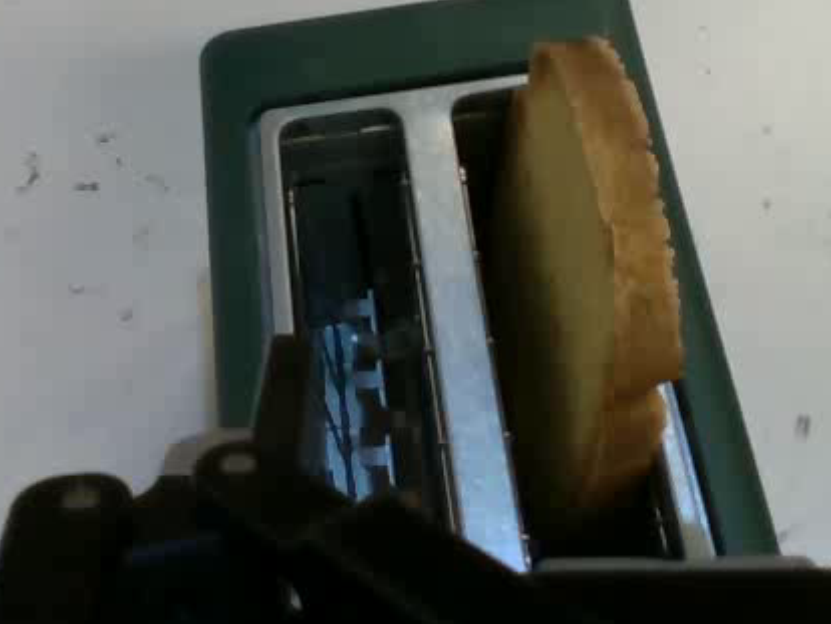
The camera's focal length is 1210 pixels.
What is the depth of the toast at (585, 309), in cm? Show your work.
Real span ≈ 11.0 cm
Opposite edges: (552, 42), (609, 504)
Apparent span = sqrt((609 - 552)^2 + (504 - 42)^2) = 466 px
Depth = focal length * real span / apparent span = 1210 * 11.0 / 466 = 28.6 cm
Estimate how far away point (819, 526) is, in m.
0.418
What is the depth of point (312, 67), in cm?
34.1
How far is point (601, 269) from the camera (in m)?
0.258
